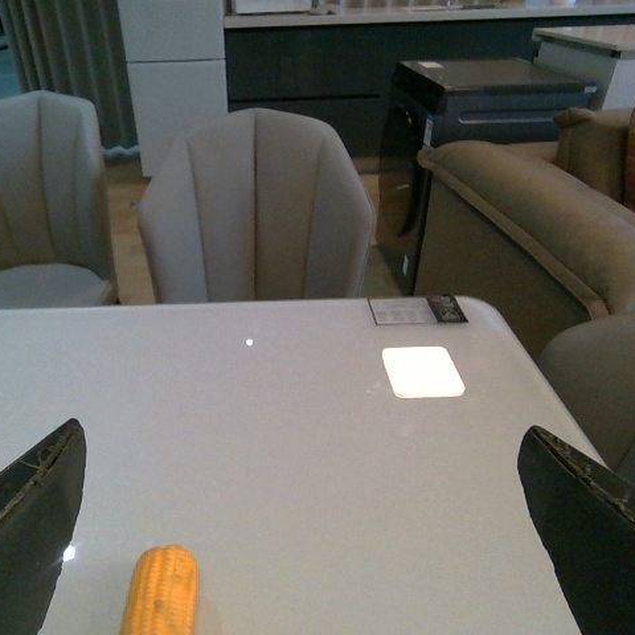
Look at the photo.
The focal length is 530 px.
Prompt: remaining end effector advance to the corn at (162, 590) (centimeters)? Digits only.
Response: 14.7

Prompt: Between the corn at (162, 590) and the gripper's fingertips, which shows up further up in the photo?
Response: the gripper's fingertips

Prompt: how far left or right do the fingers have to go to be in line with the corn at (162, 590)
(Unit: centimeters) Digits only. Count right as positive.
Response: -7.6

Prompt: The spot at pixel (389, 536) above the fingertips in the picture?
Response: no

